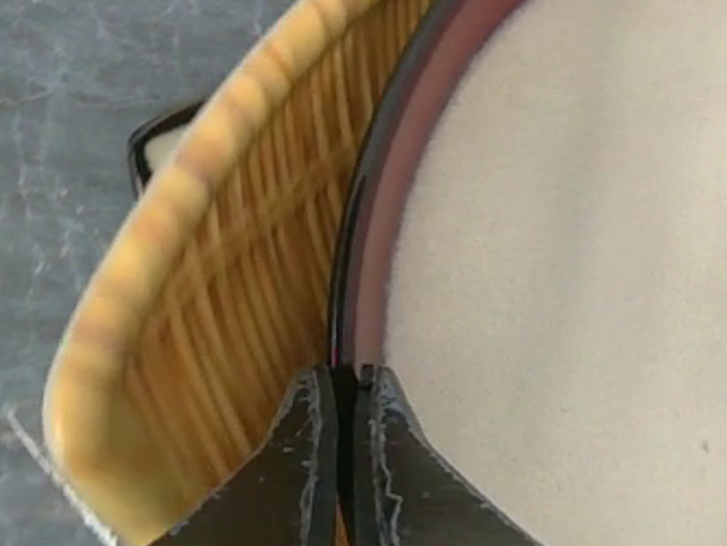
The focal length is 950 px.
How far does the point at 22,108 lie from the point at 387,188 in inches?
4.74

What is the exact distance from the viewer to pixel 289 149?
0.504 ft

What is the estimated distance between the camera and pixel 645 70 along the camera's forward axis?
0.620 ft

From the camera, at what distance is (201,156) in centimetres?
14.0

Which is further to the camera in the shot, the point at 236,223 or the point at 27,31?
the point at 27,31

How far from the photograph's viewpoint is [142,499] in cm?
13.2

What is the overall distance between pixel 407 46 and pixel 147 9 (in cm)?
10.9

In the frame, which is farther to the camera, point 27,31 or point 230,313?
point 27,31

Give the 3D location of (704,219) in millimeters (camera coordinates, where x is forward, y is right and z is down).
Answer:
(198, 71, -11)

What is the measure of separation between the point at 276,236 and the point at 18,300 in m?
0.107

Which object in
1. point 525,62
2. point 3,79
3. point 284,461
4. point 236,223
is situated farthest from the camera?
point 3,79

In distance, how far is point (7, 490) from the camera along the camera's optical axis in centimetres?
23.2

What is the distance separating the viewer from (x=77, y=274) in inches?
9.30

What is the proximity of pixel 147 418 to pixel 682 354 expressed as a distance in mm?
114

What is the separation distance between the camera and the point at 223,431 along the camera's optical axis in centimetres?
14.7

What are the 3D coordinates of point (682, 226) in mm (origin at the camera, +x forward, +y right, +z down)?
(194, 66, -10)

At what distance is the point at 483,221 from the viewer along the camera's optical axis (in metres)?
0.169

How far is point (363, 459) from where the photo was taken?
103 mm

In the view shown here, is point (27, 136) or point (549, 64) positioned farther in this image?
point (27, 136)

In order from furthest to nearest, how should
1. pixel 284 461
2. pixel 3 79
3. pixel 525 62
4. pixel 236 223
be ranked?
pixel 3 79 → pixel 525 62 → pixel 236 223 → pixel 284 461

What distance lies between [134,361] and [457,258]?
61 mm

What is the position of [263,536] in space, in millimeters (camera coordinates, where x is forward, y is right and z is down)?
(81, -9, 23)

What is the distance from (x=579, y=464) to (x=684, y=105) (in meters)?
0.076
